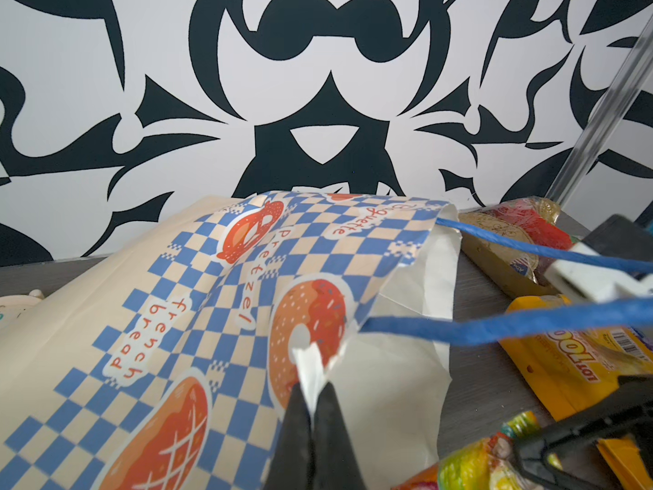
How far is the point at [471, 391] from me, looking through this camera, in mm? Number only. 384
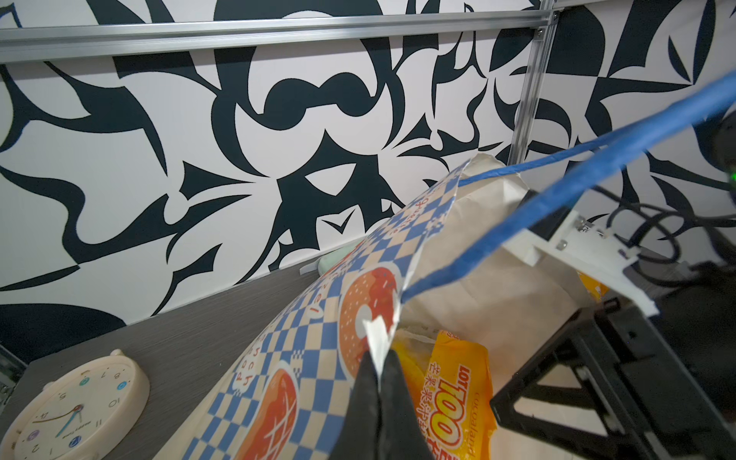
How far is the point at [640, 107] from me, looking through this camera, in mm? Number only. 551
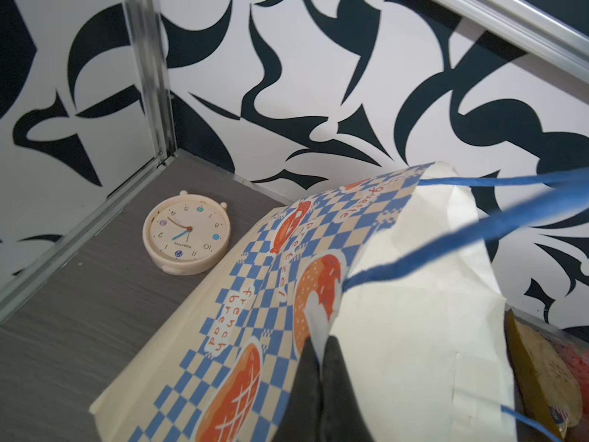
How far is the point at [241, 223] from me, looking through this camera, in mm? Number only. 486
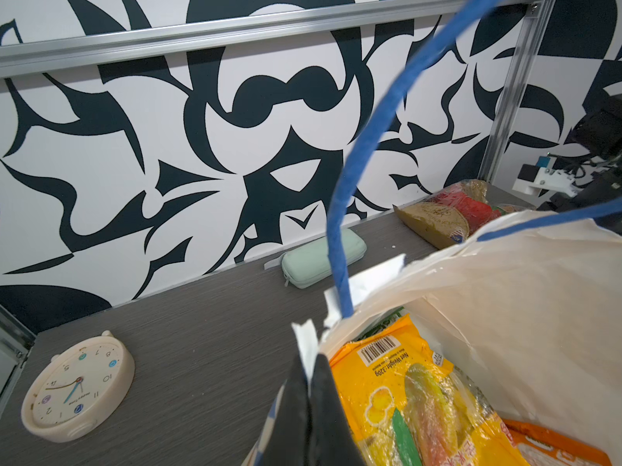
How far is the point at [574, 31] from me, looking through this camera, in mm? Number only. 548
